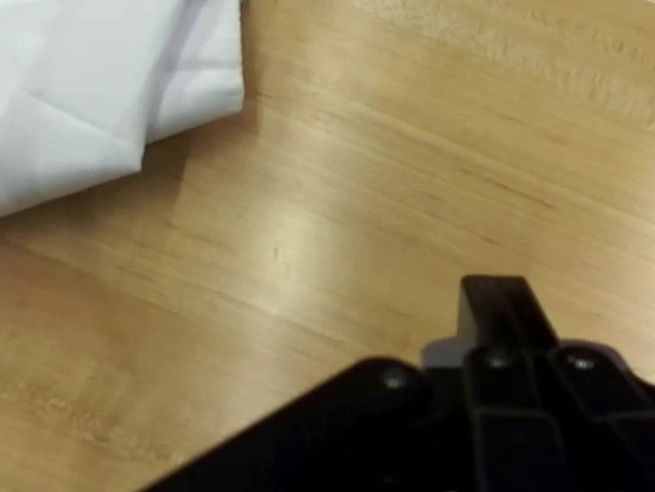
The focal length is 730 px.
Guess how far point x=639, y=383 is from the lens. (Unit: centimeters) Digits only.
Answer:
12.3
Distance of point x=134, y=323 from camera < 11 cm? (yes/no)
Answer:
No
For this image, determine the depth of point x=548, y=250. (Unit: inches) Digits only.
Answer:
10.0
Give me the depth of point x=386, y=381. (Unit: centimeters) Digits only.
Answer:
11.5
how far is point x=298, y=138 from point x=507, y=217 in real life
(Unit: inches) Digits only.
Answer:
3.2
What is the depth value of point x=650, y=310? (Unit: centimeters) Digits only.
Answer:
25.0
